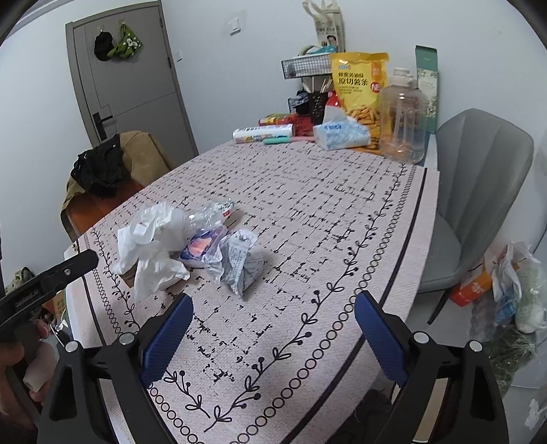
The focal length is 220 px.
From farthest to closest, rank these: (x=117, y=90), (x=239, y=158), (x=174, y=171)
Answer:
(x=117, y=90) > (x=174, y=171) > (x=239, y=158)

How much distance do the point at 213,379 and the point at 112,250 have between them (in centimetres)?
34.1

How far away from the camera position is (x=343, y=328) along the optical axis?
0.191 m

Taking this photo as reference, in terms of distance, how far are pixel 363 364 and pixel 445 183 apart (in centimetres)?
82.1

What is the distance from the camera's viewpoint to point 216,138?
5.502 ft

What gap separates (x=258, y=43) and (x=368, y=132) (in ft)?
3.076

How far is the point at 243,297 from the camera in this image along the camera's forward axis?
0.240 metres

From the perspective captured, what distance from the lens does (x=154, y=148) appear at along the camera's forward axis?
0.753 meters

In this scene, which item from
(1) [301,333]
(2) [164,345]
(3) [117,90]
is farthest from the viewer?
(3) [117,90]

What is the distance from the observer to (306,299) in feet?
0.741

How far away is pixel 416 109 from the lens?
1.200 ft

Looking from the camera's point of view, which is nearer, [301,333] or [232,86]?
[301,333]

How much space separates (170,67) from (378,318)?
7.133 feet

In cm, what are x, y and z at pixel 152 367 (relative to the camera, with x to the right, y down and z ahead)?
(-4.5, 5.3, 5.9)

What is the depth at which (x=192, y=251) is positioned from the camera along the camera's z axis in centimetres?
29.5

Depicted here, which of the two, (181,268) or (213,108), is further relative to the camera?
(213,108)

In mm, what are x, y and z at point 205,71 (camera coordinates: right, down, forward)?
(-495, -1119, 1297)

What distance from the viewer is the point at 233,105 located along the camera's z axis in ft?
4.443

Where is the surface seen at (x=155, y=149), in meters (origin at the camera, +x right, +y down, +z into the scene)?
(-0.467, -0.294, 0.754)

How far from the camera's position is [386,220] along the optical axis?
30.5 cm

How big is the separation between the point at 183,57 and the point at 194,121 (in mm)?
615

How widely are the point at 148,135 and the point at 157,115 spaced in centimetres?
108.6

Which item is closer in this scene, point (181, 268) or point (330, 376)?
point (330, 376)
